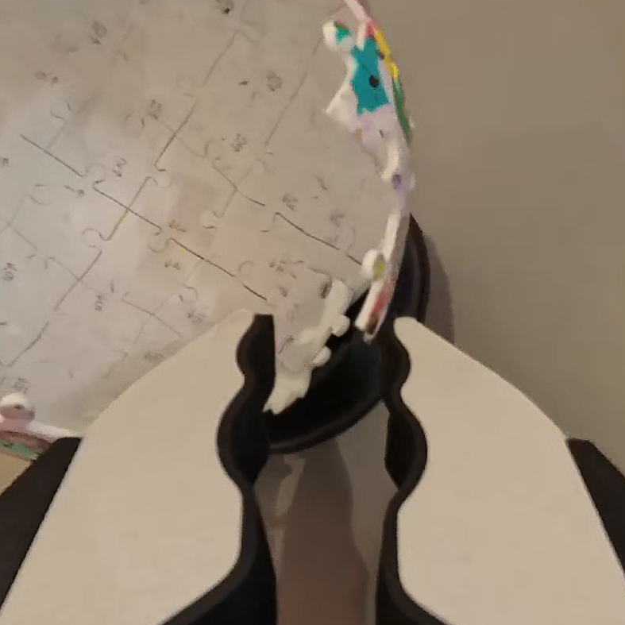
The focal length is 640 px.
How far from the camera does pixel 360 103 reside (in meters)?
0.119

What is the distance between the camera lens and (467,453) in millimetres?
88

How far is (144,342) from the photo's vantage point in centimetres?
14.6

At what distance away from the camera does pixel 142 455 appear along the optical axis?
0.088m

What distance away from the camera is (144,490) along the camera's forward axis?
0.267ft

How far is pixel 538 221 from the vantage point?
6.55 inches
